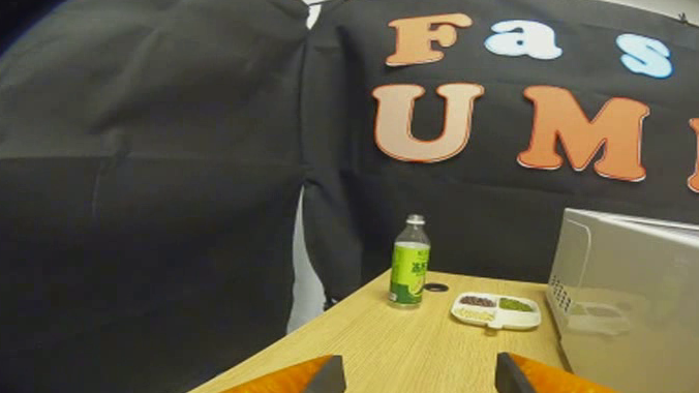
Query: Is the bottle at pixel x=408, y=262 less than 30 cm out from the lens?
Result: nope
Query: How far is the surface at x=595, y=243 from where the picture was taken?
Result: 33.6 cm
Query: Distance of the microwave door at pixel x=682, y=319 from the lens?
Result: 12.3 cm
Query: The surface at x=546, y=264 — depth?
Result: 76.7 cm
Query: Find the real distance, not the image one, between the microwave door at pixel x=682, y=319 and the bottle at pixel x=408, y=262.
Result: 44.1 cm
